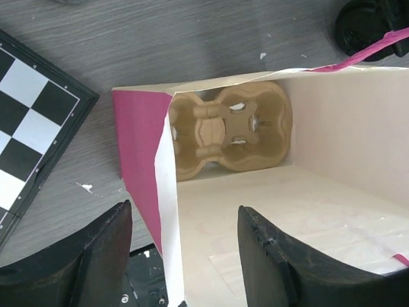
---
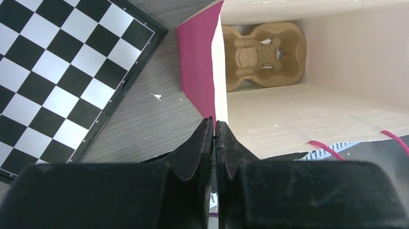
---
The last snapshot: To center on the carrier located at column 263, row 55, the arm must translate right.
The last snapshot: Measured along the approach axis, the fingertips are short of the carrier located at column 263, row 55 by 23.7 cm.
